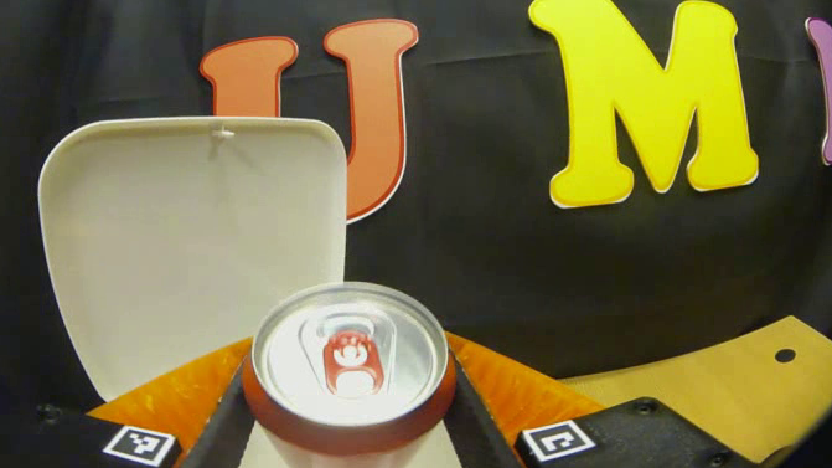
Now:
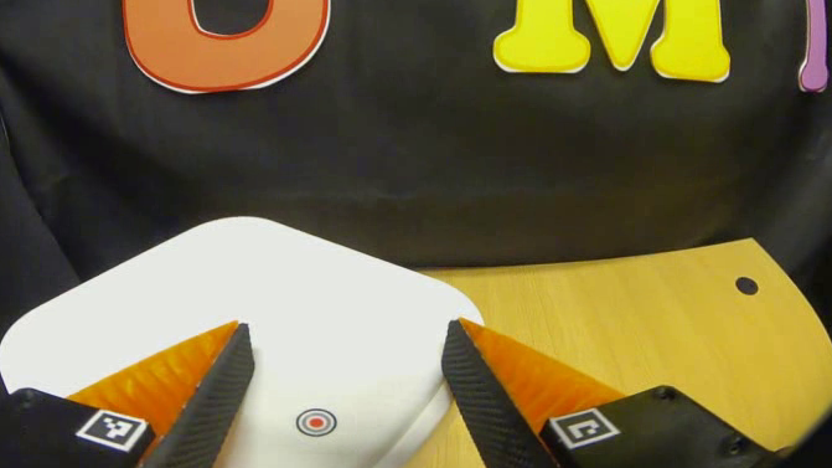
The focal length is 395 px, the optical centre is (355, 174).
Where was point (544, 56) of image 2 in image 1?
[594, 190]
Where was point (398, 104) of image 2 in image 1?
[467, 240]
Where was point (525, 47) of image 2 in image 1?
[577, 185]
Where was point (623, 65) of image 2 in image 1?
[663, 187]
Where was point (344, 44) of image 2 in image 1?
[416, 188]
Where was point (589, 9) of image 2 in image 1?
[631, 140]
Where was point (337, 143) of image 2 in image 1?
[411, 275]
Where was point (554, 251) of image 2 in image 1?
[606, 363]
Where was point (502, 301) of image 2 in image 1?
hidden
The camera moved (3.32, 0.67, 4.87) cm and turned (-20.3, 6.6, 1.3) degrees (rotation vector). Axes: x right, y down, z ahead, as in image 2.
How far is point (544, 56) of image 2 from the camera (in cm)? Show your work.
Match in image 1: (594, 190)
Lens distortion: too large to triangulate
Depth ≈ 36.6 cm
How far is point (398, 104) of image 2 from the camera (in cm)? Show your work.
Match in image 1: (467, 240)
Lens distortion: too large to triangulate
Depth ≈ 41.2 cm
